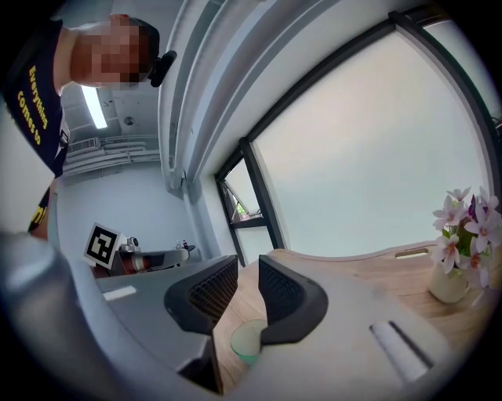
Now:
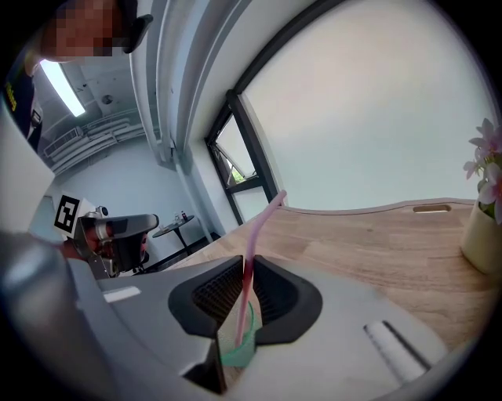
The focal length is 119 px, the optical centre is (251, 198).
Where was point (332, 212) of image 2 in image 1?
[328, 259]
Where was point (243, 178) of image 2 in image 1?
[247, 215]
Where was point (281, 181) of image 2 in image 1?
[284, 224]
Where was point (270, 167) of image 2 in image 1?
[274, 210]
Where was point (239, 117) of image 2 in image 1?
[249, 162]
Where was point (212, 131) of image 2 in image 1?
[222, 169]
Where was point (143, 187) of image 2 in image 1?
[148, 210]
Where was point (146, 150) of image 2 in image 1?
[157, 175]
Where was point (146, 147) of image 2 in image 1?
[158, 172]
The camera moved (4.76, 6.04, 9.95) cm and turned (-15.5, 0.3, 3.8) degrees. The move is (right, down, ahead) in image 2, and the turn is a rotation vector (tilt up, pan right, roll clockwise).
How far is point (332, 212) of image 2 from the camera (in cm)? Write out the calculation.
In image 1: (328, 259)
Lens distortion: too large to triangulate
Depth ≈ 35.3 cm
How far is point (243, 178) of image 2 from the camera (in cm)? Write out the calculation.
In image 1: (247, 215)
Lens distortion: small
With the camera's turn undone = (247, 215) rotated by (15.5, -0.3, -3.8) degrees = (246, 183)
Disparity in y = 183 - 178 = 5 px, too small to triangulate
Depth ≈ 185.6 cm
